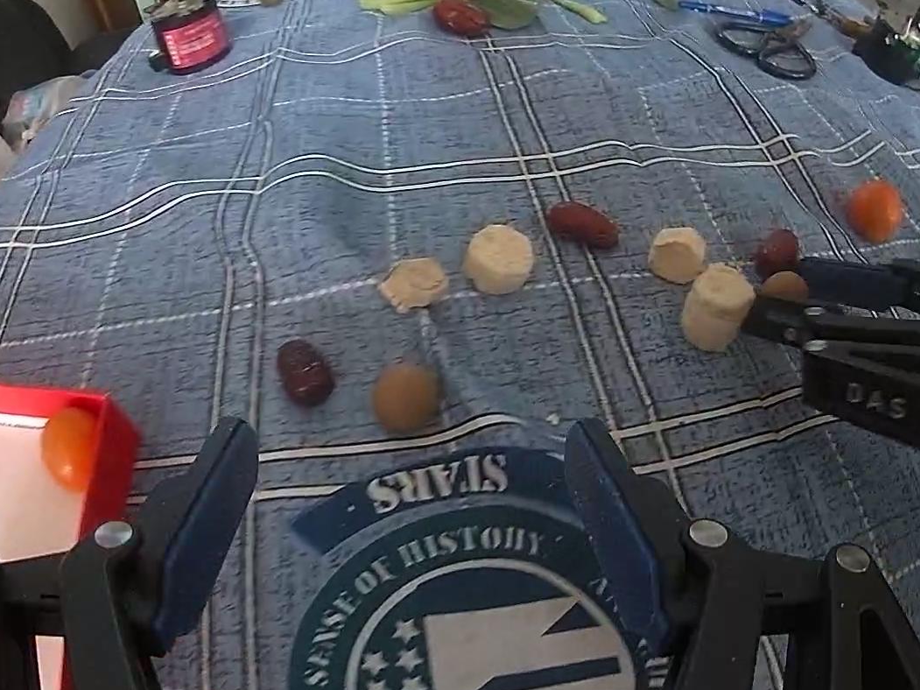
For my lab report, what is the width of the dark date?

Approx. 0.8 in.

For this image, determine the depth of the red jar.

Approx. 14.7 in.

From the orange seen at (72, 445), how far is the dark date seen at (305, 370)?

Approx. 3.6 in.

